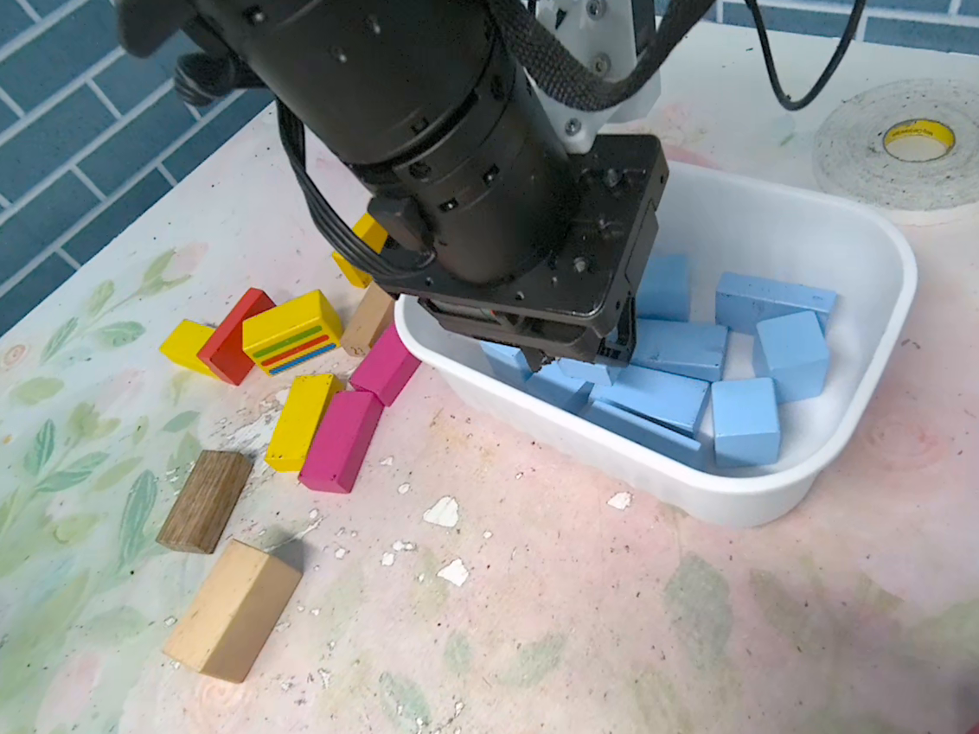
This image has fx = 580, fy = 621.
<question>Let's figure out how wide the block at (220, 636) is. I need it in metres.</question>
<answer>0.042 m</answer>
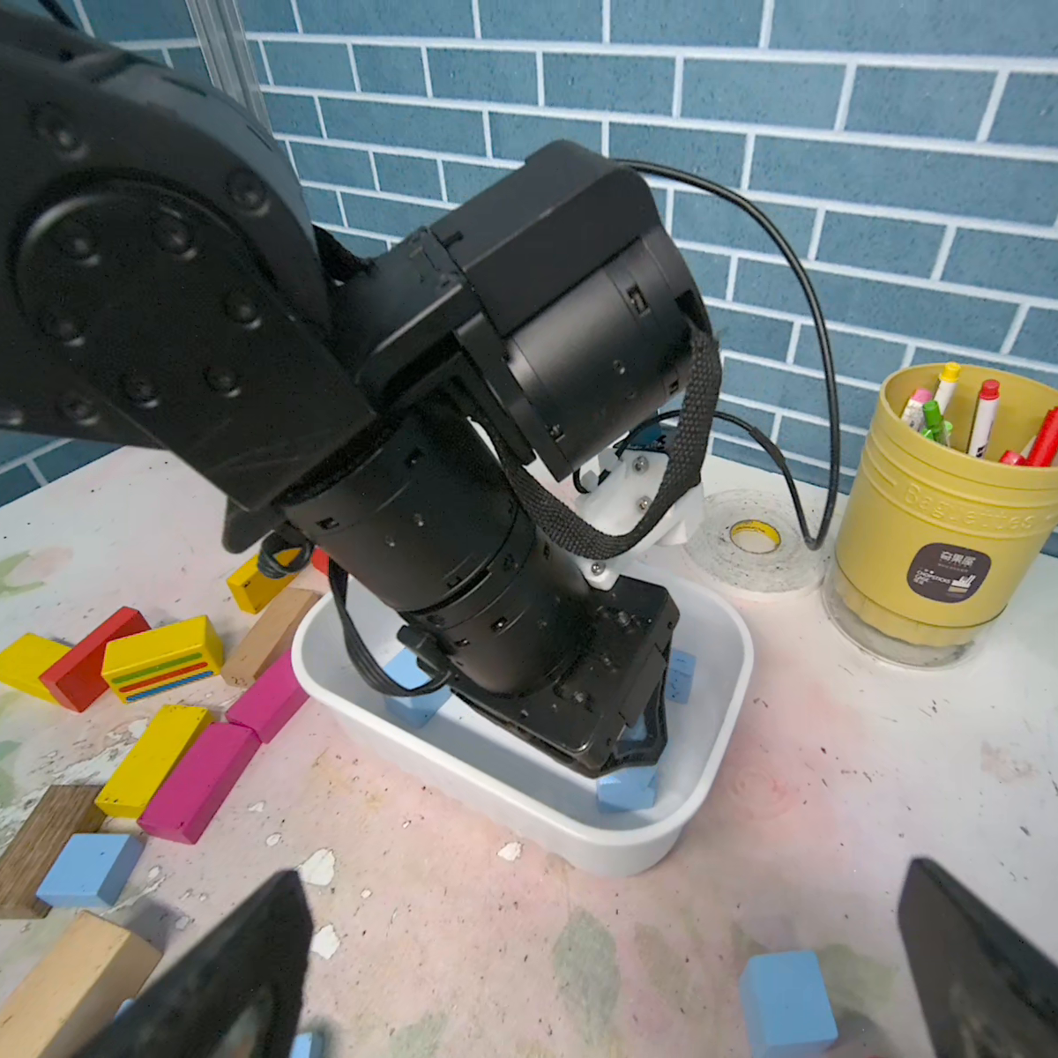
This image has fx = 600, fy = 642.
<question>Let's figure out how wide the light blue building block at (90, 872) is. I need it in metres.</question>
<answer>0.037 m</answer>
